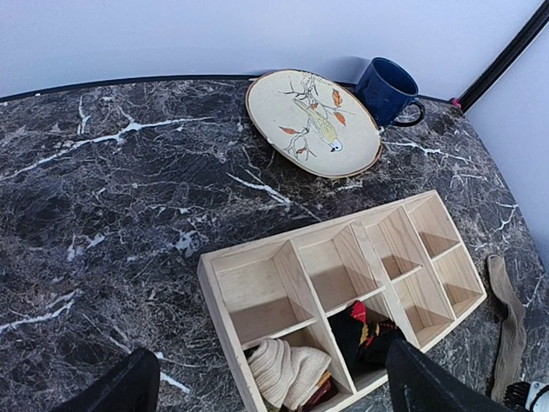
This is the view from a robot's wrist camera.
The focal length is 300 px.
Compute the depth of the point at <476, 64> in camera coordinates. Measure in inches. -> about 22.3 inches
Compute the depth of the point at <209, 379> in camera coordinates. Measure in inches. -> about 9.0 inches
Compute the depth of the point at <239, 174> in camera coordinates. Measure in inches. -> about 13.4 inches
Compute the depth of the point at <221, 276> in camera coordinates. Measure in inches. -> about 10.8 inches
